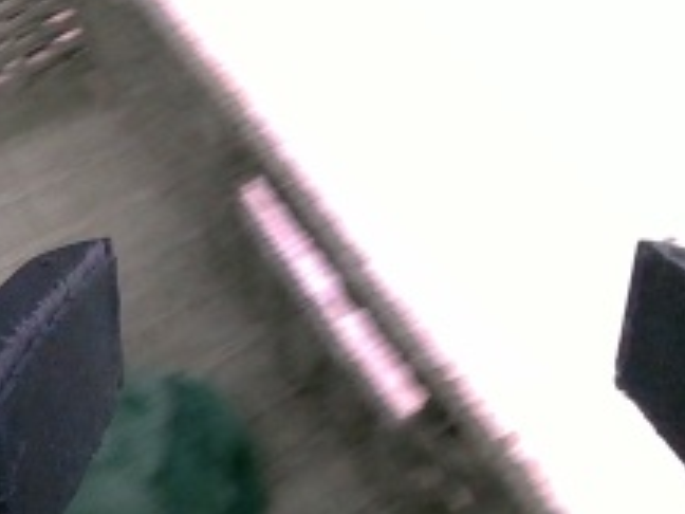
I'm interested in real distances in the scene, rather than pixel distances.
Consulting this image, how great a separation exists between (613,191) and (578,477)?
0.435ft

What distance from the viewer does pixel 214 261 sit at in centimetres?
27.4

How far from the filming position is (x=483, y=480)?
0.15m

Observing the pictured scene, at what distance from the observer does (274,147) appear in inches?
6.53

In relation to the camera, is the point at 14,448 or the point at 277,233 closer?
the point at 14,448

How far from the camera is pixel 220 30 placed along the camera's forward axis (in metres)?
0.34

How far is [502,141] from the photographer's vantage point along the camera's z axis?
12.87 inches

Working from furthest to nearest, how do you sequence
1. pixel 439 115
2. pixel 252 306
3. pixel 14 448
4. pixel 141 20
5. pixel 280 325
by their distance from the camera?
1. pixel 439 115
2. pixel 252 306
3. pixel 280 325
4. pixel 141 20
5. pixel 14 448

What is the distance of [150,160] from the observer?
0.29m

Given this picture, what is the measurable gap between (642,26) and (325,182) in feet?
0.67

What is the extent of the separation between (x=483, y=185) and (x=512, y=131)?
3.7 cm

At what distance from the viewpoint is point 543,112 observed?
0.34 meters

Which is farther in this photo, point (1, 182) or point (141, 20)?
point (1, 182)

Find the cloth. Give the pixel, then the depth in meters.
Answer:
(163, 490), 0.203 meters

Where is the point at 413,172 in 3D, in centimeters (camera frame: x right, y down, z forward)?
(3.2, -3.8, 31.3)

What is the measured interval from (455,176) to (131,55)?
0.15 m

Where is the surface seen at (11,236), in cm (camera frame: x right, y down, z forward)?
(-13.2, -0.8, 26.8)

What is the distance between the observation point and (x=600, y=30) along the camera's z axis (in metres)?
0.37
